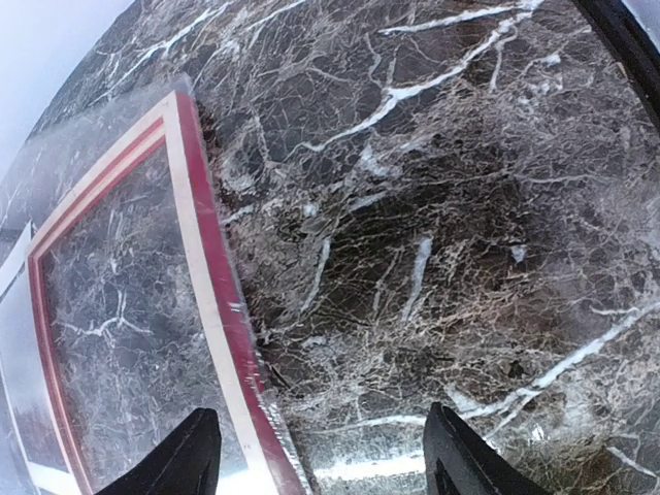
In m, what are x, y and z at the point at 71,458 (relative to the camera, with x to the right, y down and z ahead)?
(-0.304, 0.256, 0.304)

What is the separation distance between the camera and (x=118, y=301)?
270 millimetres

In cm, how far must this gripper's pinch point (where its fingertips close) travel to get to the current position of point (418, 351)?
8.5

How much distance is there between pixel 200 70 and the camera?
0.246m

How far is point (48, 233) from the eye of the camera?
321mm

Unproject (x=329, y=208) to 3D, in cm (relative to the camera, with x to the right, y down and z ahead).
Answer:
(0.5, -2.1, 19.0)

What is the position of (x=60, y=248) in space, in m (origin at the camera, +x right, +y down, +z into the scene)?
(-0.301, 0.000, 0.333)

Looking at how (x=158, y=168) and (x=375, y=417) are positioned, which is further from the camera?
(x=158, y=168)

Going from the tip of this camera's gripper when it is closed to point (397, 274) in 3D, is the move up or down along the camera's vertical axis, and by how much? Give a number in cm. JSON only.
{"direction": "up", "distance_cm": 3.9}

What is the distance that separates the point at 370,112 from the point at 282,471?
0.691 feet

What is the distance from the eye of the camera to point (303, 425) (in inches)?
7.40

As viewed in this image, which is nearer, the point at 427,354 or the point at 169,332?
the point at 427,354

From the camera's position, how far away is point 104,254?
28.4 centimetres

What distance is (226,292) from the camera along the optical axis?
20.3cm

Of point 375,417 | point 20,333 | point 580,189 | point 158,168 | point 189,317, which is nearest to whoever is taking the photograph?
point 580,189

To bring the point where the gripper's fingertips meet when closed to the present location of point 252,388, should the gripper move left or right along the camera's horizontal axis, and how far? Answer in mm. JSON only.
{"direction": "left", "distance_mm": 39}

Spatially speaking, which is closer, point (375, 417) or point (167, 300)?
point (375, 417)

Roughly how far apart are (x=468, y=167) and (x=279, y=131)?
0.113 m

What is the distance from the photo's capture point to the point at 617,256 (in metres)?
0.125

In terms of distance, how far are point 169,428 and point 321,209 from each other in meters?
0.207

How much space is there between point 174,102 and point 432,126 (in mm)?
178

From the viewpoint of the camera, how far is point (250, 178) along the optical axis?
0.215 m

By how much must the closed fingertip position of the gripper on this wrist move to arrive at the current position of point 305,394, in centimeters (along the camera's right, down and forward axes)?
(-0.9, 3.1, 9.5)

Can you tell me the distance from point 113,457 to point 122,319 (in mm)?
159

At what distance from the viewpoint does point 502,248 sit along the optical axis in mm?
151

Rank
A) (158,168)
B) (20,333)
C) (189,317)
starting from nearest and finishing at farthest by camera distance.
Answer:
(189,317)
(158,168)
(20,333)

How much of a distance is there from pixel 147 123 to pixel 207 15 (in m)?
0.112
